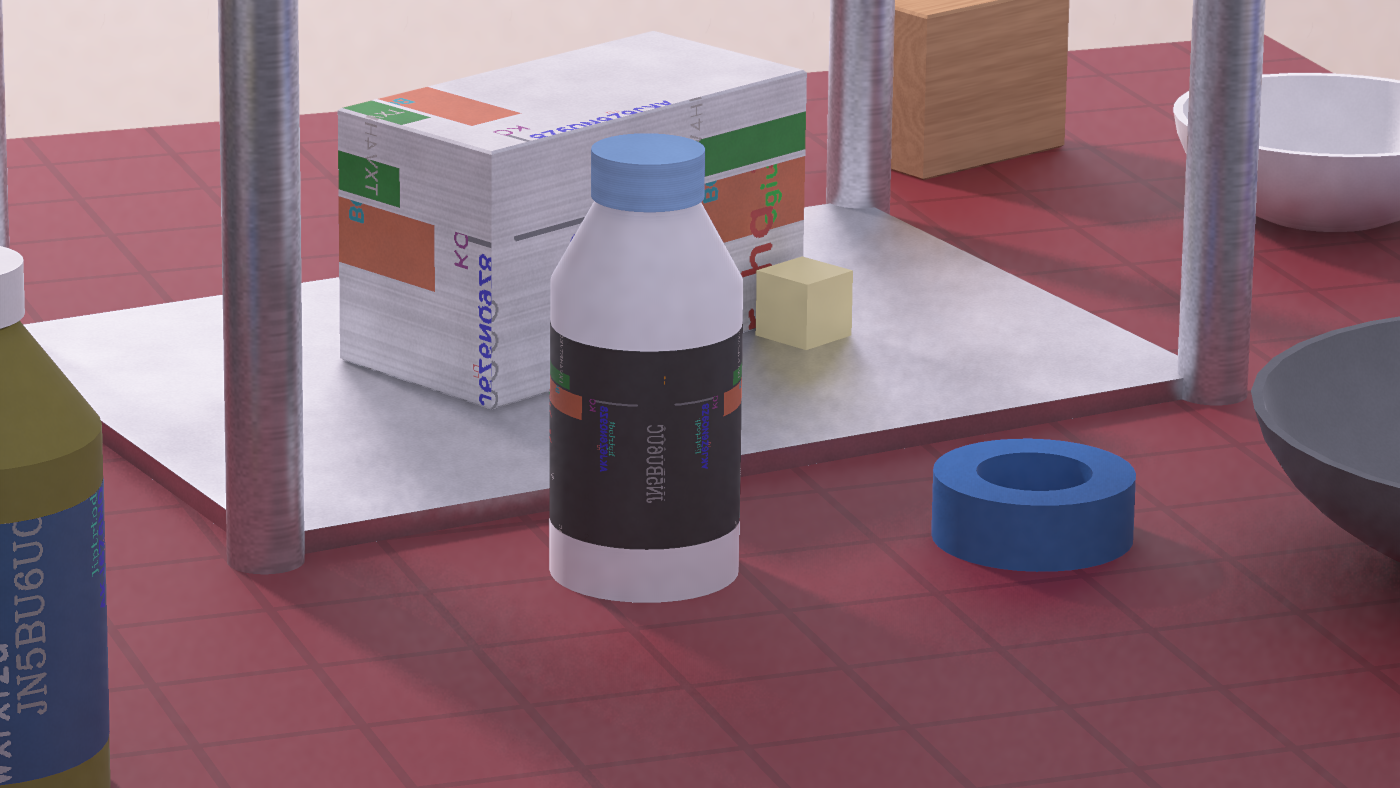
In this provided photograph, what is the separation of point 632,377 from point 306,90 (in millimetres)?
2687

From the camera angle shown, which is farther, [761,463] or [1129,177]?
[1129,177]

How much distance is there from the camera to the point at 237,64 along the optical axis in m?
1.418

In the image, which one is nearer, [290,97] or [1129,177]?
[290,97]

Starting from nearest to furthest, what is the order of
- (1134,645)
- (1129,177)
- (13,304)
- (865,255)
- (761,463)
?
(13,304)
(1134,645)
(761,463)
(865,255)
(1129,177)

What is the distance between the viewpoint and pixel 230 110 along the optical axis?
1424 mm

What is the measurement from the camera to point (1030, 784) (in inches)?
52.33

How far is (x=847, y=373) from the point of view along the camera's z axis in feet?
5.284

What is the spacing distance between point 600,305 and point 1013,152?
1.496ft

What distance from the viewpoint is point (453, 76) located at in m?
4.088

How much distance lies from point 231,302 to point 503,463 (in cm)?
12.1

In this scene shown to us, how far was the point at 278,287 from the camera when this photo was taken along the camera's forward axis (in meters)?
1.438

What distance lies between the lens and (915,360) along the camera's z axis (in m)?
1.623

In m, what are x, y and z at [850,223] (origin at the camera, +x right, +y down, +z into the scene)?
(0.049, -0.055, 1.757)

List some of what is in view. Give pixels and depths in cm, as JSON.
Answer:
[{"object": "box", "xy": [517, 192], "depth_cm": 156.0}, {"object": "cube", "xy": [804, 303], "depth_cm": 162.7}]

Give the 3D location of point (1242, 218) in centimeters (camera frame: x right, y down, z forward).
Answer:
(15.9, -5.1, 159.1)

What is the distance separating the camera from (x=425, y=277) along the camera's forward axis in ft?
5.186

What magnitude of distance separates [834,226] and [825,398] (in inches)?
6.89
